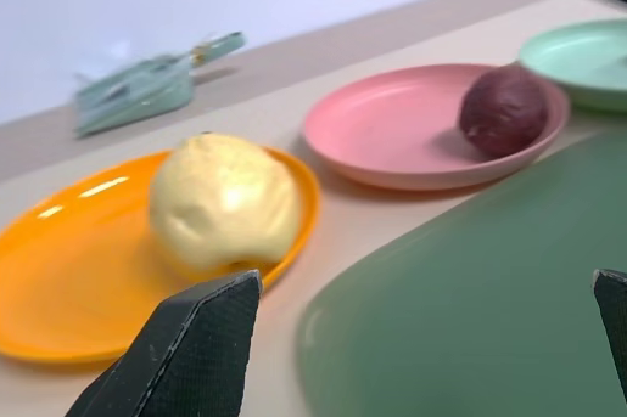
[request] Would a gripper entering from the right border of the photo reach the mint green plate at [600, 60] sooner than one entering from the left border?
[reply] yes
[request] To group a napkin with the mint green plate at [600, 60], which side of the photo, right or left, should it be placed on?
[reply] right
